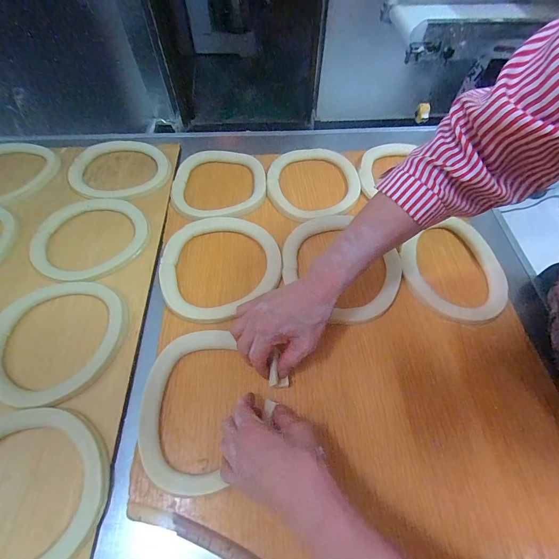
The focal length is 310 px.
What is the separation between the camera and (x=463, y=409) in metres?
0.367

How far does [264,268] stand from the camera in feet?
1.542

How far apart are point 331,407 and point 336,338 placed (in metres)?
0.085

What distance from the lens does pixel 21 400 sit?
35.9cm

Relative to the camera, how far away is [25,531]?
30.4cm

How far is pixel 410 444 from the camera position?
1.140 feet

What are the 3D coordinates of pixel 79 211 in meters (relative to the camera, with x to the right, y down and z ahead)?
(-0.343, -0.116, 0.525)

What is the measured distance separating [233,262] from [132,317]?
0.161 meters

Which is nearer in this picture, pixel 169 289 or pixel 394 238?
pixel 394 238

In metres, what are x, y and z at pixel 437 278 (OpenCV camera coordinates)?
(0.233, -0.001, 0.452)

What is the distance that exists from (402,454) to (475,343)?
0.178 metres

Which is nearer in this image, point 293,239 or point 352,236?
point 352,236

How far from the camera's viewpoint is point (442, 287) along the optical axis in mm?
442

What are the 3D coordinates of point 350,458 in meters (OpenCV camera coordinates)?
(0.078, 0.197, 0.337)

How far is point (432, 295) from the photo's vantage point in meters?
0.435

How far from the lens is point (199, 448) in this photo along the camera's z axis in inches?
13.38

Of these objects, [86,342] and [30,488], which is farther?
[86,342]

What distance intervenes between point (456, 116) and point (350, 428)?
0.348 metres

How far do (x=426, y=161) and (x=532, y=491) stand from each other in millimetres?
363

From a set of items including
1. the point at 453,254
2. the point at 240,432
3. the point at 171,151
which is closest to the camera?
the point at 240,432

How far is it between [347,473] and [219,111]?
218.0 cm

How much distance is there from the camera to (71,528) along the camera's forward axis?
0.988 feet

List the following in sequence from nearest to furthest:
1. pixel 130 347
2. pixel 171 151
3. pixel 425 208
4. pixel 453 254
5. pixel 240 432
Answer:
pixel 240 432 < pixel 425 208 < pixel 130 347 < pixel 453 254 < pixel 171 151
